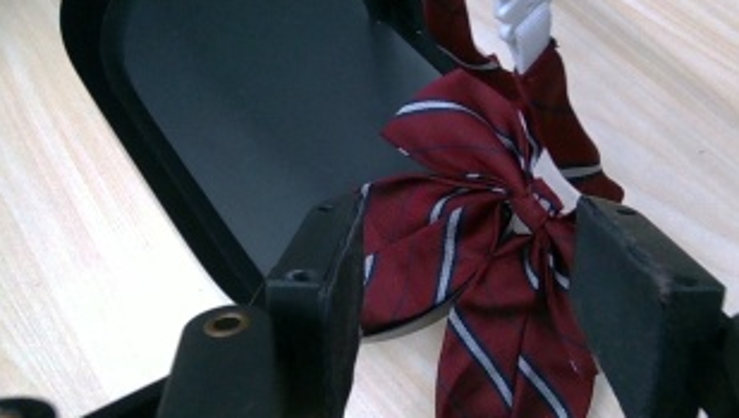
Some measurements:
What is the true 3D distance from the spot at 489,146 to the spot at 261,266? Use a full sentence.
Going straight from the spot at 489,146 to the spot at 261,266 covers 126mm.
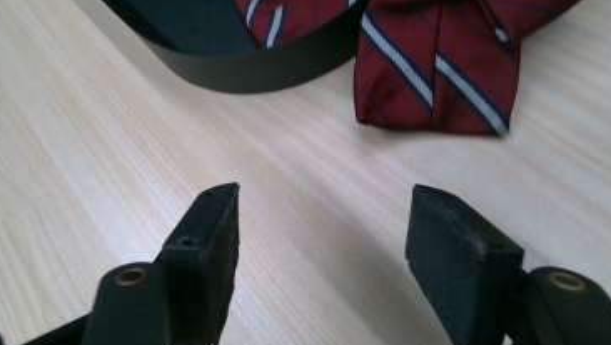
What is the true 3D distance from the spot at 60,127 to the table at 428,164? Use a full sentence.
Going straight from the spot at 60,127 to the table at 428,164 covers 193mm.
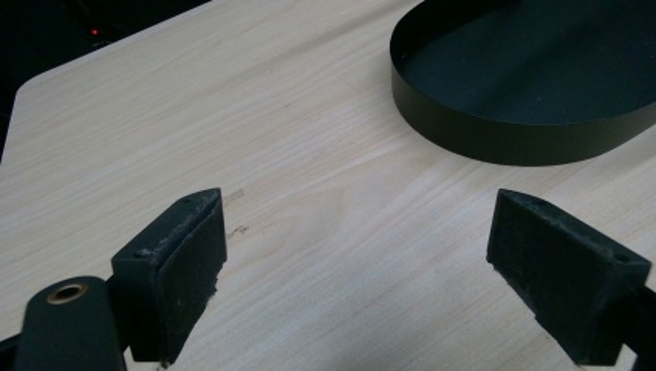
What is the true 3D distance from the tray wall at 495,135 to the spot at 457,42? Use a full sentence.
Going straight from the tray wall at 495,135 to the spot at 457,42 covers 114mm.
